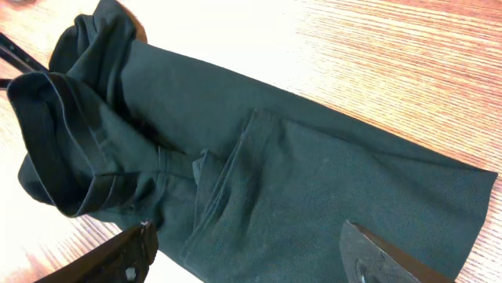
The black fabric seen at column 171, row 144 — depth? I need it in millimeters. Reply in plain English.

The camera depth at the black fabric is 254 millimeters.

Is the black fabric on the gripper's line, within 40 millimeters? Reply YES or NO.

NO

